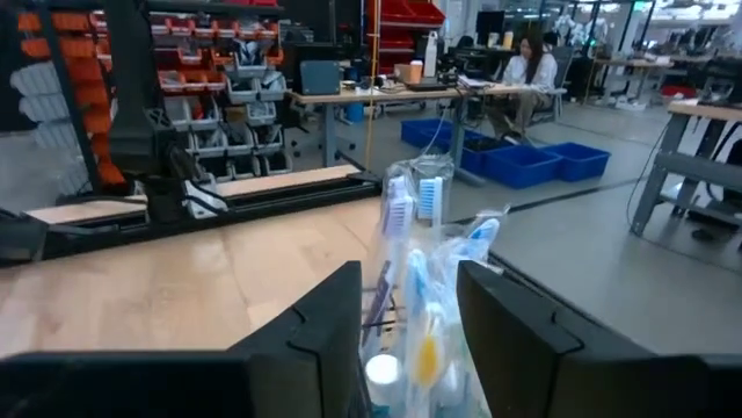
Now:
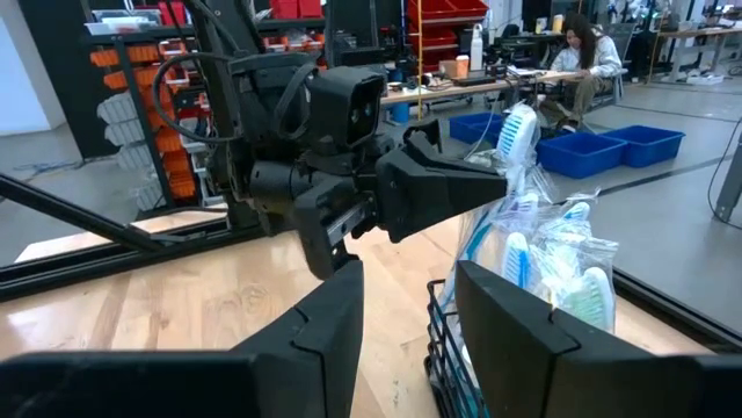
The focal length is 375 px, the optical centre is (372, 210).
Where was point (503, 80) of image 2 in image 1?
[454, 89]
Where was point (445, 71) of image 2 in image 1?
[400, 74]
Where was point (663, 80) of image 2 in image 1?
[596, 103]
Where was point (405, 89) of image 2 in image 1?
[357, 89]
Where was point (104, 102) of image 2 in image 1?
[21, 71]
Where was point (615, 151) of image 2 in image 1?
[551, 165]
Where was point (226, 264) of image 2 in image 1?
[139, 261]
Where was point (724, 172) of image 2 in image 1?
[640, 191]
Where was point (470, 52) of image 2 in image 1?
[424, 59]
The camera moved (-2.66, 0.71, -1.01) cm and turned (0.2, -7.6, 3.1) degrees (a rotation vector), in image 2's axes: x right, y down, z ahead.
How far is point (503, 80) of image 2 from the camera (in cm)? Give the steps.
Match in image 1: (454, 89)
Lens distortion: small
Corrected for the turn = (454, 89) rotated by (-0.2, 7.6, -3.1) degrees = (501, 80)
Shift in x = 501 − 503 = -2 px, too small to triangulate
Depth by eye ≈ 257.5 cm
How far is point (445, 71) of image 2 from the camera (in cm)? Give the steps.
Match in image 1: (400, 74)
Lens distortion: small
Corrected for the turn = (400, 74) rotated by (-0.2, 7.6, -3.1) degrees = (443, 70)
Shift in x = 443 − 445 = -2 px, too small to triangulate
Depth by eye ≈ 284.1 cm
